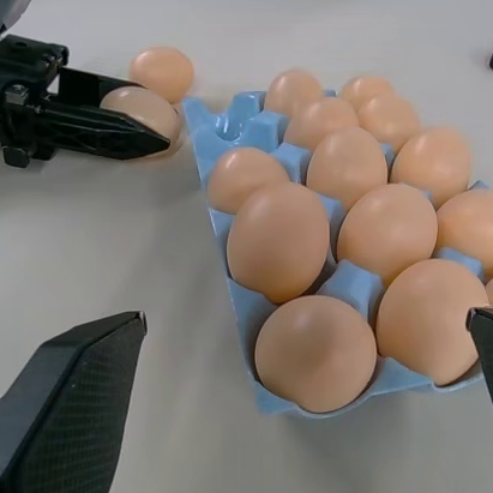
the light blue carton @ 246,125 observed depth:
11 in
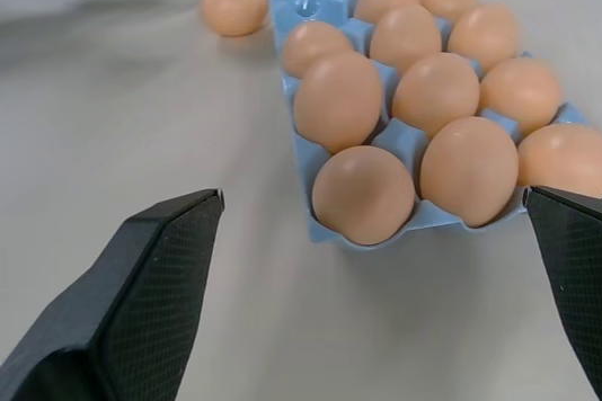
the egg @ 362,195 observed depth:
7 in
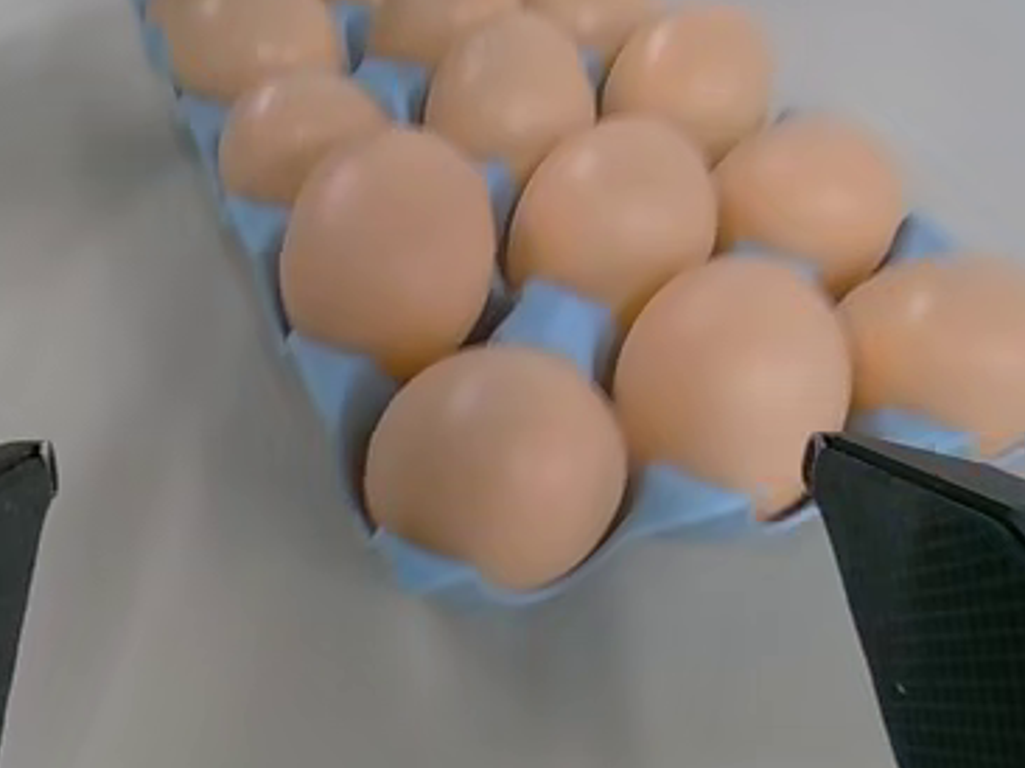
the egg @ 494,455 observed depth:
7 in
